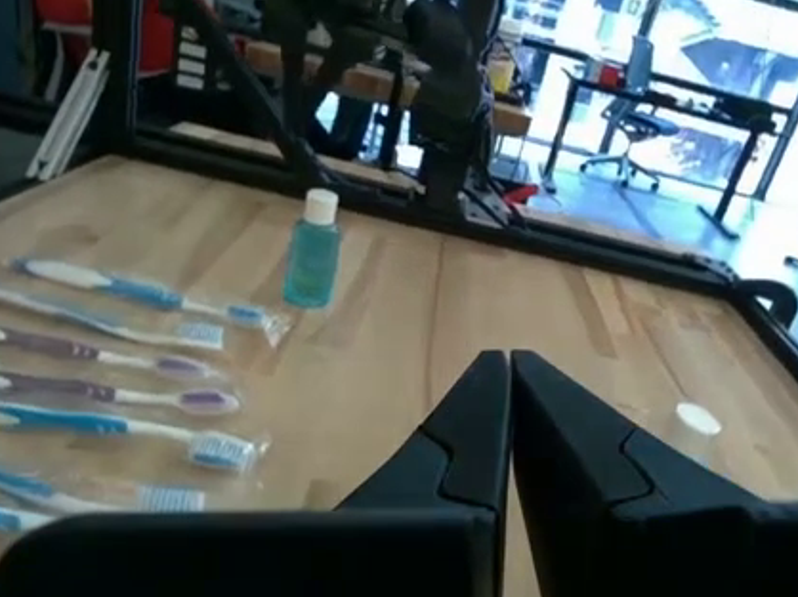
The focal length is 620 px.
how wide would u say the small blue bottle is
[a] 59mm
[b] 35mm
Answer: [b] 35mm
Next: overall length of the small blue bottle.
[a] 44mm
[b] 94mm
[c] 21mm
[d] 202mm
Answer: [b] 94mm
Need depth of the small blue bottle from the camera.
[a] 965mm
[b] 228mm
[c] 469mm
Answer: [c] 469mm
